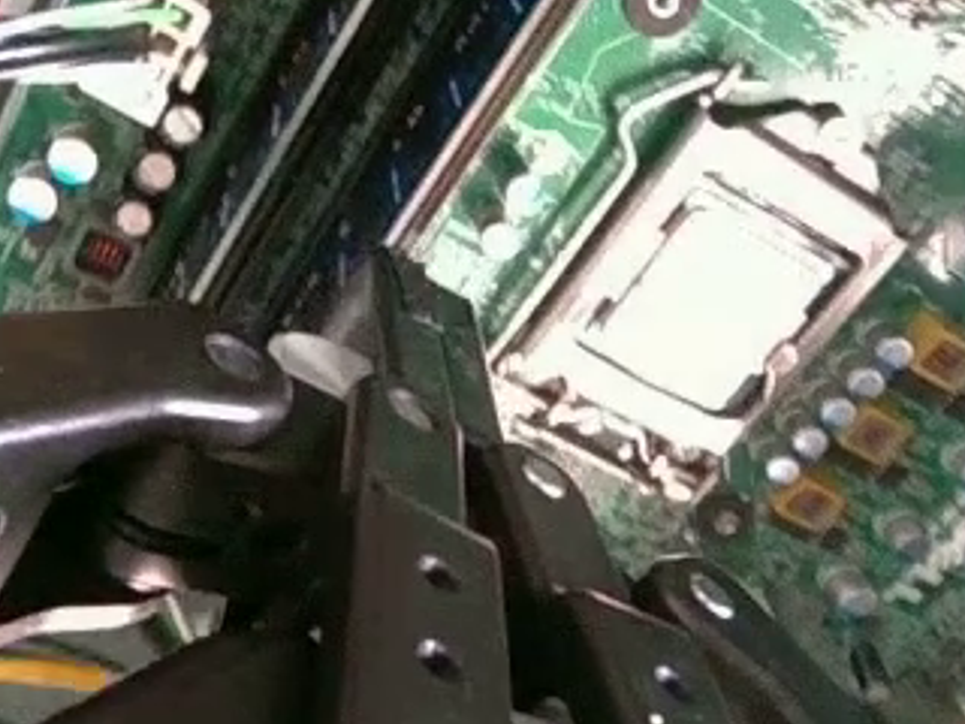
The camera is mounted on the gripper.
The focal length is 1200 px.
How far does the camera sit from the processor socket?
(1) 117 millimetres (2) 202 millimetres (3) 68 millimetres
2
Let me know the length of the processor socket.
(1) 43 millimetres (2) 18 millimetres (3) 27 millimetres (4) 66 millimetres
4
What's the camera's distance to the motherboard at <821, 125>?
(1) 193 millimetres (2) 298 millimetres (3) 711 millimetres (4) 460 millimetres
1
